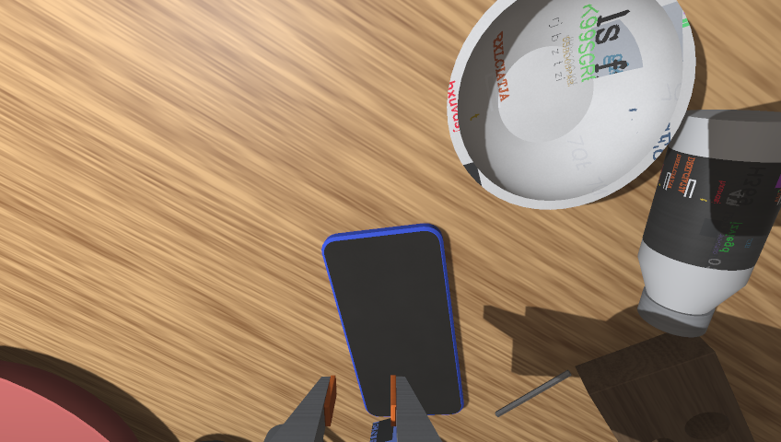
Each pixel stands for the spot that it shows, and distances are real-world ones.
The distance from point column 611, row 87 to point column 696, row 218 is 7 cm.
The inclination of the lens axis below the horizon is 66 deg.
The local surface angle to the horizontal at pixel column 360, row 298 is 0 deg.
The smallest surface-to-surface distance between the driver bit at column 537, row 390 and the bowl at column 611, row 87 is 14 cm.
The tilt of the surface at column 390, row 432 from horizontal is 90 deg.
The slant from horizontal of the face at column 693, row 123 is 78 deg.
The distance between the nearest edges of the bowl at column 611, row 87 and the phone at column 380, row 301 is 4 cm.
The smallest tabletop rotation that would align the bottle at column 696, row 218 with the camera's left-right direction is 88 deg.
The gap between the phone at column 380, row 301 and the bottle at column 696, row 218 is 10 cm.
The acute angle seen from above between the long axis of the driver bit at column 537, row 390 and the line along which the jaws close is 47 deg.
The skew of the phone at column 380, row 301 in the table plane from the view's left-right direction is 80 deg.
